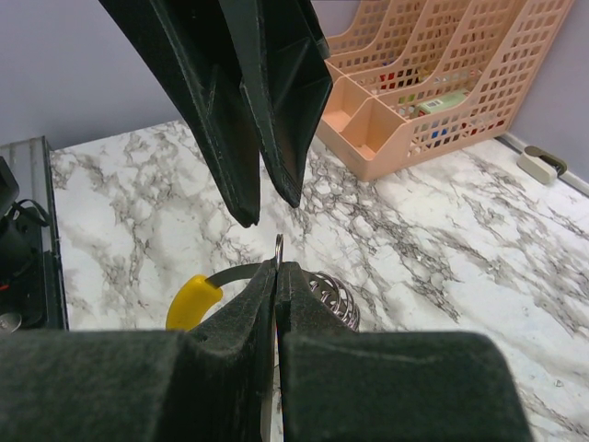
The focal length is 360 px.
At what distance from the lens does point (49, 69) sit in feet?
1.857

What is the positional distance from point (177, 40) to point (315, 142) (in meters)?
0.503

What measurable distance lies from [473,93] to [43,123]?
2.298ft

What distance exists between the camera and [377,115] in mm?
560

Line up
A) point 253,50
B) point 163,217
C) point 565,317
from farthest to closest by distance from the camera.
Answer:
point 163,217, point 565,317, point 253,50

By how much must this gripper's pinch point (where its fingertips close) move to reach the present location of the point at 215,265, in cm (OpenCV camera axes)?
(-9.1, 3.4, 29.3)

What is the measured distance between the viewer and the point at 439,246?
0.467m

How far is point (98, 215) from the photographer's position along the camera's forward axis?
0.499 meters

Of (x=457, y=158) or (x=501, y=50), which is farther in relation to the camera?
(x=457, y=158)

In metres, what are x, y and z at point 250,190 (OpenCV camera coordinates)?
(-0.019, -0.013, 0.149)

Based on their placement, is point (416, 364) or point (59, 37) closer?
point (416, 364)

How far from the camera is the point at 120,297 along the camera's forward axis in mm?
410

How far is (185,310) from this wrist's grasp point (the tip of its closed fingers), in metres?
0.057

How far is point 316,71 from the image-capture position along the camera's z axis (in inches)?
6.77

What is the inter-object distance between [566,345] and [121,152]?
66.3 centimetres

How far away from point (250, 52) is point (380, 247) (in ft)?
1.221

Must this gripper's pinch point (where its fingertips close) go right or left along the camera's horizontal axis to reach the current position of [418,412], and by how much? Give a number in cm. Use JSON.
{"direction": "right", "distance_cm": 1.7}

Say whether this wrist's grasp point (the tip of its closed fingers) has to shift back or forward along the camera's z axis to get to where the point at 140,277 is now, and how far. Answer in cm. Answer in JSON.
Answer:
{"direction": "forward", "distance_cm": 28.0}

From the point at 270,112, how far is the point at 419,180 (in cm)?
47.2

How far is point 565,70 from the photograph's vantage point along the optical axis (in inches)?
21.32

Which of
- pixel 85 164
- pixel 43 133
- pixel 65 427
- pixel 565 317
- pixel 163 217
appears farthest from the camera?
pixel 43 133

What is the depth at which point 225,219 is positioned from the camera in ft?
1.624

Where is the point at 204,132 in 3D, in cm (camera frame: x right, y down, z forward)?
(-3.4, -3.4, 13.4)

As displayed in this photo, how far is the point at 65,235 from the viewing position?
474mm

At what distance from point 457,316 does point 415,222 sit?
14.3cm

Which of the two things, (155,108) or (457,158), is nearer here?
(457,158)

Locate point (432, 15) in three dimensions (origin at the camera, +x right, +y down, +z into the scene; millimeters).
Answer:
(234, -358, 618)
